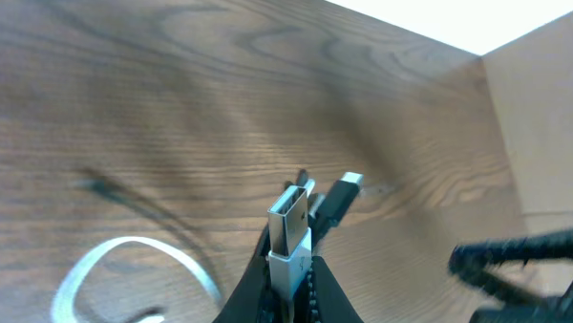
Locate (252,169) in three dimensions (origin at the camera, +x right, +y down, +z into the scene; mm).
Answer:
(-38, 9, 353)

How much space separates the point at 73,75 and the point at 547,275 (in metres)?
0.957

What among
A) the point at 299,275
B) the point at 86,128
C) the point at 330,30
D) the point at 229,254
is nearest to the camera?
the point at 299,275

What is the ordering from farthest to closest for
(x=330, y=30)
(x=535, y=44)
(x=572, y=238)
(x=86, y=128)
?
1. (x=535, y=44)
2. (x=330, y=30)
3. (x=86, y=128)
4. (x=572, y=238)

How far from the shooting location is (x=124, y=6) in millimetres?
314

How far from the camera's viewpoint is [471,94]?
0.716m

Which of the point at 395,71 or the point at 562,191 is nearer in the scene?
the point at 395,71

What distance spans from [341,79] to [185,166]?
27.6 centimetres

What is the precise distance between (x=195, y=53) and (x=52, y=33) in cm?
12.8

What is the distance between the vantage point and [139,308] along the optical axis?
0.264 metres

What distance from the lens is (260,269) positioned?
0.081 meters

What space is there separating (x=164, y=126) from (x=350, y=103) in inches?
10.95

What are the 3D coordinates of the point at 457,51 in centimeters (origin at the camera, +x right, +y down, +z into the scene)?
(40.7, -26.1, 72.7)

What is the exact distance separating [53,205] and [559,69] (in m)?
0.911

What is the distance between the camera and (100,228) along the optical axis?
0.261 meters

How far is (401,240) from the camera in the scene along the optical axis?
46.8cm

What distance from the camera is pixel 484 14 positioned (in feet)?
2.040

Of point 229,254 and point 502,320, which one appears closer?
point 502,320

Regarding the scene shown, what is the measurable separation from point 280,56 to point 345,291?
0.316m

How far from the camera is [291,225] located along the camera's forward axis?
74mm

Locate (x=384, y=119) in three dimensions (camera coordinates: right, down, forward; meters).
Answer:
(0.161, -0.068, 0.509)

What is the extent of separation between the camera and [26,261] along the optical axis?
0.757ft

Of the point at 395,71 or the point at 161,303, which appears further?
the point at 395,71
